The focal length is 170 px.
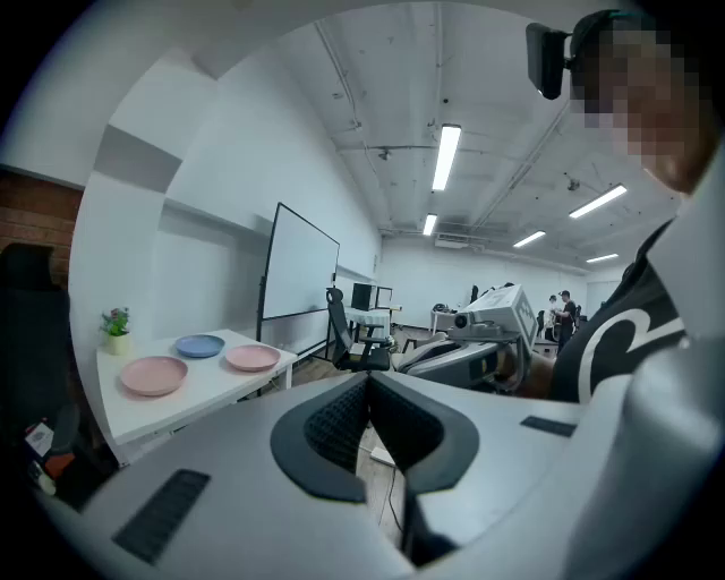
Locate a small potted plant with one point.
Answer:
(116, 329)

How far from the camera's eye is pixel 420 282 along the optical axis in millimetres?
5259

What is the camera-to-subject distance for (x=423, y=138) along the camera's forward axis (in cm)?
176.9

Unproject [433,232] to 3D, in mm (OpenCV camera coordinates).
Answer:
(1966, -1653, 4655)

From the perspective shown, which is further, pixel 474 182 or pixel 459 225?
pixel 459 225

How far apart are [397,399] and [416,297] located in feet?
17.726

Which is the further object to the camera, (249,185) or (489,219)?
(489,219)

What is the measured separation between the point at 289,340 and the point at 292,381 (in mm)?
485

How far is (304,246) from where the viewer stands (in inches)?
61.48

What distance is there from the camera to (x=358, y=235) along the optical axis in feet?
11.453

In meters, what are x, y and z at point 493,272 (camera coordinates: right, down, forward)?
(4.140, -0.552, 4.790)

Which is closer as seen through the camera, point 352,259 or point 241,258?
point 241,258

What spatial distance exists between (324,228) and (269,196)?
3.293 ft

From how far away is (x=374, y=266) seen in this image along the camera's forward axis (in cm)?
503.5

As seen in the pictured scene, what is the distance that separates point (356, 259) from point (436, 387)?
11.612 feet

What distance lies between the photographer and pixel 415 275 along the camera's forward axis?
5.313m

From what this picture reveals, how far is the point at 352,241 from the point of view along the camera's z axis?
3240 millimetres

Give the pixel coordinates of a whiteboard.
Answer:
(301, 266)

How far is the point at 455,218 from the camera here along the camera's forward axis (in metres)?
4.175
